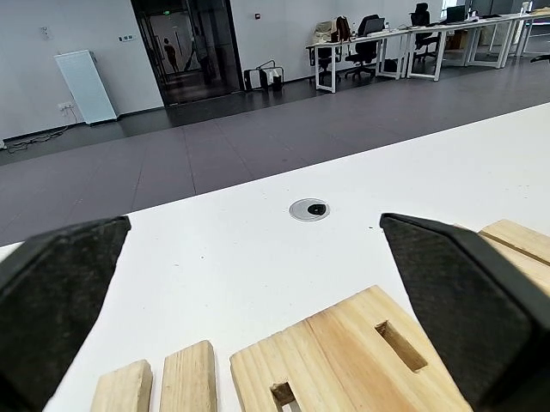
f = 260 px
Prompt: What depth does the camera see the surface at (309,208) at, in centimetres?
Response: Roughly 41.9 cm

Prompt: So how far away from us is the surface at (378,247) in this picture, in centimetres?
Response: Roughly 31.9 cm

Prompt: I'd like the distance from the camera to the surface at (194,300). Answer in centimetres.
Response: Roughly 28.6 cm

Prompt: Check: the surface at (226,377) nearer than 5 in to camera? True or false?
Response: False

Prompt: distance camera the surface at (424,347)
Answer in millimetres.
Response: Roughly 188 mm

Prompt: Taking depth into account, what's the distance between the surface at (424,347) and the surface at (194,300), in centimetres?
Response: Roughly 21.9 cm

